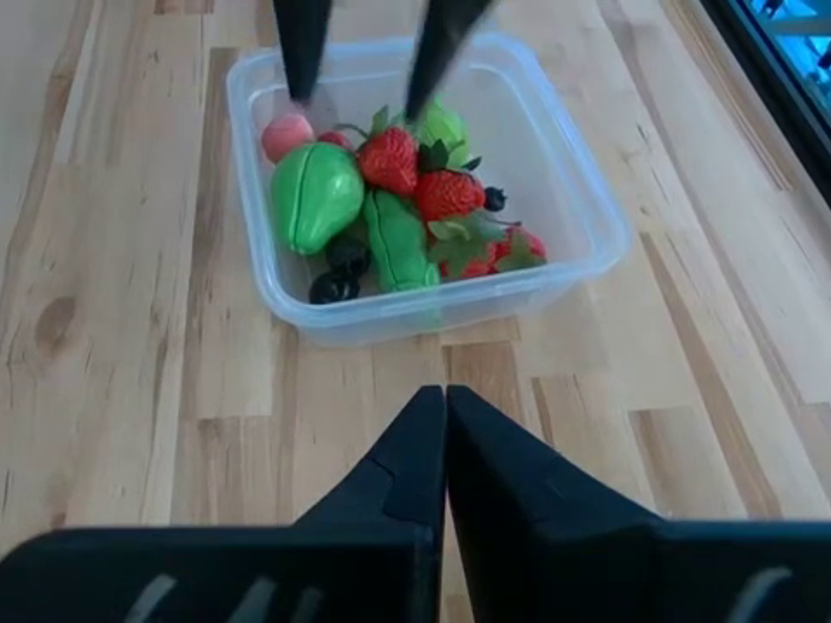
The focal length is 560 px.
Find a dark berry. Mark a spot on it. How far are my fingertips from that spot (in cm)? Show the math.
Where the fingertips would meet: pixel (450, 410), depth: about 10.9 cm
Dark berry: pixel (334, 288), depth: about 30.2 cm
Forward = object depth - fingertip depth = 30.2 - 10.9 = 19.3 cm
Right of the fingertips: about -4.3 cm
Down from the fingertips: about -3.3 cm
Straight-line distance = sqrt(forward^2 + right^2 + down^2) = sqrt(19.3^2 + (-4.3)^2 + (-3.3)^2) = 20.0 cm
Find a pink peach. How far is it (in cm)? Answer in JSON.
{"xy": [288, 132], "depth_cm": 31.1}
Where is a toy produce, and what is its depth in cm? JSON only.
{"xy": [426, 239], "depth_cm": 31.3}
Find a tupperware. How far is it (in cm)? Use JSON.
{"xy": [527, 141], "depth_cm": 32.3}
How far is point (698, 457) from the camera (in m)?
0.282
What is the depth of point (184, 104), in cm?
37.1
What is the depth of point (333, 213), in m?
0.294
